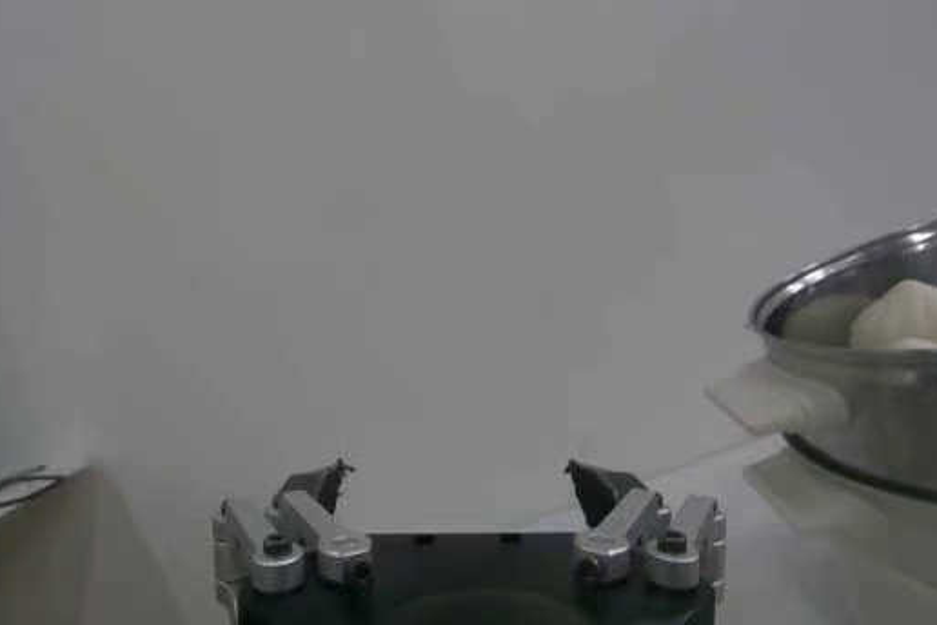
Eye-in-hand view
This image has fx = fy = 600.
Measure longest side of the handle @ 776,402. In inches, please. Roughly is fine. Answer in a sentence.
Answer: From one end to the other, the handle @ 776,402 is roughly 3 inches.
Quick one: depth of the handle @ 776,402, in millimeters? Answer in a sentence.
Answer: Seen from the camera, the handle @ 776,402 lies at a depth of 324 millimeters.
